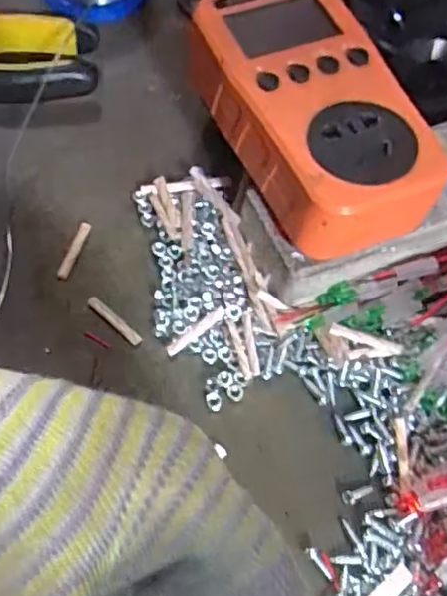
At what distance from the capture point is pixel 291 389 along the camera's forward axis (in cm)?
25.1

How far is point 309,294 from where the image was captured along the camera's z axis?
0.256 meters

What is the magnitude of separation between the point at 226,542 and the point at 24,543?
0.138 ft

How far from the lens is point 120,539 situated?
116mm

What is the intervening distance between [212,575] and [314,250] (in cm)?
14.3

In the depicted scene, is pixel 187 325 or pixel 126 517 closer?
pixel 126 517

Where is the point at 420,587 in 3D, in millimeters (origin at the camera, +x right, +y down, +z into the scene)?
(73, 106, 214)

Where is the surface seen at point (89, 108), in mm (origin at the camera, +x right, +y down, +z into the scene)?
(-69, -95, 312)

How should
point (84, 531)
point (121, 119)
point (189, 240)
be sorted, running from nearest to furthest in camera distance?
point (84, 531) < point (189, 240) < point (121, 119)

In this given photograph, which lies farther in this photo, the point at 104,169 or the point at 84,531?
the point at 104,169

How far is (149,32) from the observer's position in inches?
13.47

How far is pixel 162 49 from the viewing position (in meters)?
0.333

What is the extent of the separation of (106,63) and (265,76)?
0.118 m

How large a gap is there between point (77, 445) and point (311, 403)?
0.149 meters

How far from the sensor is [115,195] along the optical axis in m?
0.288

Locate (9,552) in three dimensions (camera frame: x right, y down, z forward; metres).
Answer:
(-0.041, 0.048, 0.105)

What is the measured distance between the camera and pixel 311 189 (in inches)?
8.59

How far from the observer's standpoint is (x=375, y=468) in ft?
0.781

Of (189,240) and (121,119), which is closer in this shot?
(189,240)

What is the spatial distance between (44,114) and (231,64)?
0.382 feet

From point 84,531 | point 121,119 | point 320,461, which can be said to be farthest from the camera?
point 121,119

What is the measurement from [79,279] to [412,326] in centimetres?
14.6

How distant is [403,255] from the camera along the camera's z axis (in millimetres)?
265
